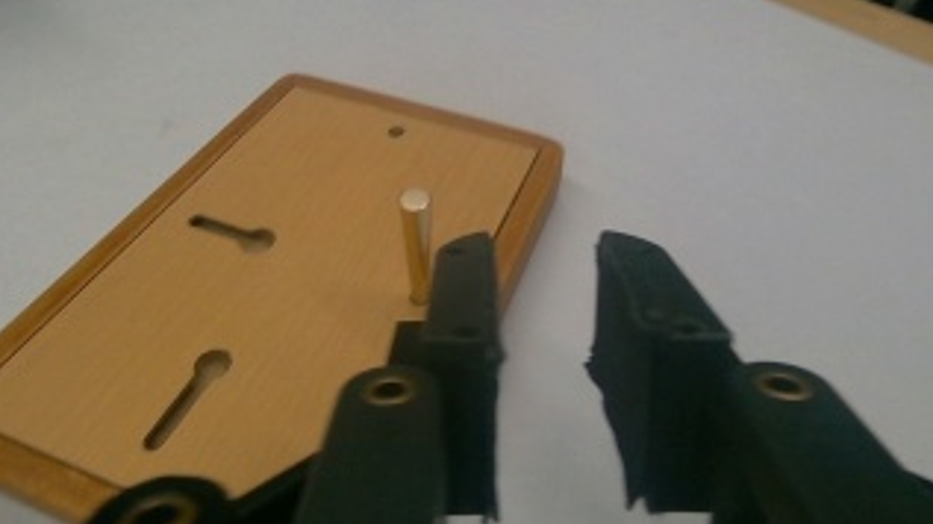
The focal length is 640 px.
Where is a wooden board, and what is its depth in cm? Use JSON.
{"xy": [289, 304], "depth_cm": 18.4}
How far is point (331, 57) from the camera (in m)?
0.307
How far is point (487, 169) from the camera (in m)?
0.228
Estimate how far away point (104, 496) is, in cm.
14.4
